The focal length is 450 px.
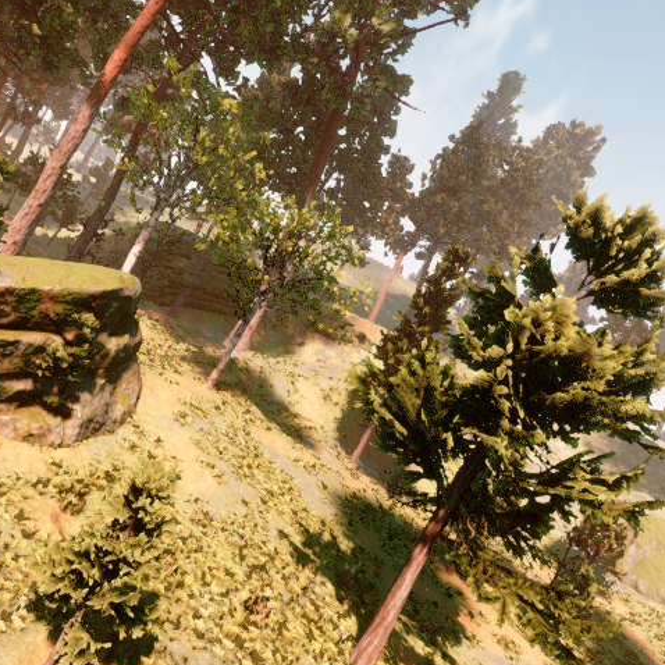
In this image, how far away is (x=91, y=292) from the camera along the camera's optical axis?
12375 mm

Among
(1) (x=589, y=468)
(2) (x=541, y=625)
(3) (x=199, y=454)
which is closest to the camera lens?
(2) (x=541, y=625)

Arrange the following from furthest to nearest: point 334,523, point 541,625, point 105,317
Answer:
point 334,523
point 105,317
point 541,625

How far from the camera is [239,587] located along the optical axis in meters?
11.7

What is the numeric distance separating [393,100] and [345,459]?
4351cm

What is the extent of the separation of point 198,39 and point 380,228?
30032mm

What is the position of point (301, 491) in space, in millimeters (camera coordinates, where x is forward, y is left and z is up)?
(18209, 1292, -6256)

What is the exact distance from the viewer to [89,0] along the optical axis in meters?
22.0

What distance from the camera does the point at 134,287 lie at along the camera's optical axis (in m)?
14.5

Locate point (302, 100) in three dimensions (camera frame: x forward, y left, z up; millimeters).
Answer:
(40654, 2897, 22107)

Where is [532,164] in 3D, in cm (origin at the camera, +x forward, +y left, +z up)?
(6456, -2902, 2468)

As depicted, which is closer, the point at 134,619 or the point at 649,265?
the point at 134,619

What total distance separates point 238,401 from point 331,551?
27.0 feet

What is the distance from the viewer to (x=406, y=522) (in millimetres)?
23525

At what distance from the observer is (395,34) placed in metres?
30.7

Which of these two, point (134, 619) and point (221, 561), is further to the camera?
point (221, 561)

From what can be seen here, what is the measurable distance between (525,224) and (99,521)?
66855 mm

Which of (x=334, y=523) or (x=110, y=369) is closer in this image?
(x=110, y=369)

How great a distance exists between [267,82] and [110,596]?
63.7 meters

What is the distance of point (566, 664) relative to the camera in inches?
394

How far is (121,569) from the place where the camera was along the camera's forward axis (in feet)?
22.5

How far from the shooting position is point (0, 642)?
7179mm

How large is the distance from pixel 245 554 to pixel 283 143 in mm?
38546
